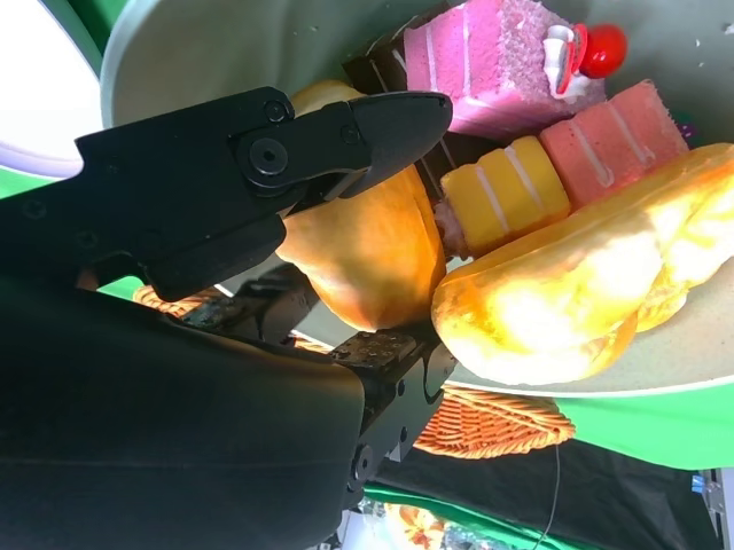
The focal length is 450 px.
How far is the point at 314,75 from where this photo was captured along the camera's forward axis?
15.3 cm

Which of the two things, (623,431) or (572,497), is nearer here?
(623,431)

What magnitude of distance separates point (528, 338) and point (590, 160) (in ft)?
0.182

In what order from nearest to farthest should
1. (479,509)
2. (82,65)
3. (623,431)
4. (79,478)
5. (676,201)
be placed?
(79,478)
(676,201)
(82,65)
(623,431)
(479,509)

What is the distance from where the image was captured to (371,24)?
147mm

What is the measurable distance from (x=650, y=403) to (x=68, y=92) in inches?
19.07

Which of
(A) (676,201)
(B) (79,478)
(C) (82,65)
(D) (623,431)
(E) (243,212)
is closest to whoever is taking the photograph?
(B) (79,478)

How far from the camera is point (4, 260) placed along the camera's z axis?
0.059 m

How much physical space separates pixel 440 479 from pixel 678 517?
0.461 metres

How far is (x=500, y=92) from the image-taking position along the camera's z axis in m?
0.116

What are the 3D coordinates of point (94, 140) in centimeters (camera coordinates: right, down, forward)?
(-4.2, -2.0, 6.6)

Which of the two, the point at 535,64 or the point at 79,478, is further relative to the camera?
the point at 535,64

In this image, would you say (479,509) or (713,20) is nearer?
(713,20)

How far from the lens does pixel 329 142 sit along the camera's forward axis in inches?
3.30

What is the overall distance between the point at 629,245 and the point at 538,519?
87.9 cm

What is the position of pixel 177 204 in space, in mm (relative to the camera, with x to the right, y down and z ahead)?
(-31, -11, 70)

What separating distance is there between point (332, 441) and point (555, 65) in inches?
4.44

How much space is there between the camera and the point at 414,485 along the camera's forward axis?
0.819 m

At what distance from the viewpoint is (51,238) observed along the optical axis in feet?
0.203

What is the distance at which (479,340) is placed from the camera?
116 mm

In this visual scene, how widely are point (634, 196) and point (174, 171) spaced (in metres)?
0.102

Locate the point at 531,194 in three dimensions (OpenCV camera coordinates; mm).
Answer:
(45, -23, 126)

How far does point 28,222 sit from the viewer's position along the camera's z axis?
60mm
